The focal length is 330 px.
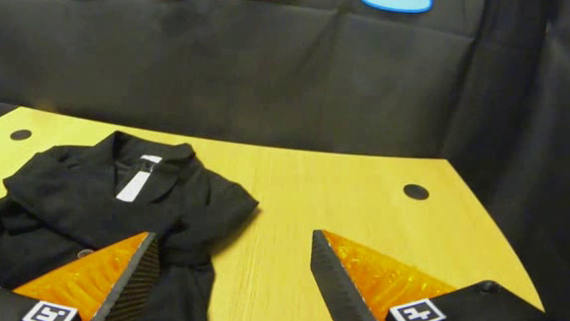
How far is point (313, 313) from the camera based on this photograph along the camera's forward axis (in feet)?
1.056

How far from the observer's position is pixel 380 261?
0.409 ft

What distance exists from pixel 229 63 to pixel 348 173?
370 mm

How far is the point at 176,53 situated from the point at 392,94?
1.667 ft

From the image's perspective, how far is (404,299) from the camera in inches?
3.72

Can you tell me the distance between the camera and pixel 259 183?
0.560m

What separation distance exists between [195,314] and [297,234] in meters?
0.200

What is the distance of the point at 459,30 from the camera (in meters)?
0.626

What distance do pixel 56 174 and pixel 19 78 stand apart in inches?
21.47

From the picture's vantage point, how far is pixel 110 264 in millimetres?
110

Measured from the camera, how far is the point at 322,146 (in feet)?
2.614

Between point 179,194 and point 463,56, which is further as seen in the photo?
point 463,56

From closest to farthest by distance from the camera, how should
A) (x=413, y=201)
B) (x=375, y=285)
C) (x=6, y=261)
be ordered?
(x=375, y=285)
(x=6, y=261)
(x=413, y=201)

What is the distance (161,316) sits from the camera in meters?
0.276

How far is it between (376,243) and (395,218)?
78mm

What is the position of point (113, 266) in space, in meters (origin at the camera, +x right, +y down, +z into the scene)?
(-0.064, 0.050, 0.109)

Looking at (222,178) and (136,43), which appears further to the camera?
(136,43)

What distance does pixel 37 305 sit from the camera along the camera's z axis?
64 millimetres

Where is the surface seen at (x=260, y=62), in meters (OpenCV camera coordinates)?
(-0.049, -0.241, 0.681)

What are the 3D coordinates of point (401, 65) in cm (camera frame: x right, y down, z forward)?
(27.2, -23.2, 68.2)

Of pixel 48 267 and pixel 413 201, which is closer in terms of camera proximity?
pixel 48 267

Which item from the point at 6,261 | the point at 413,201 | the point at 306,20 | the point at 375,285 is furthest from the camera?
the point at 306,20

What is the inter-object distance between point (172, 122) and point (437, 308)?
773 mm
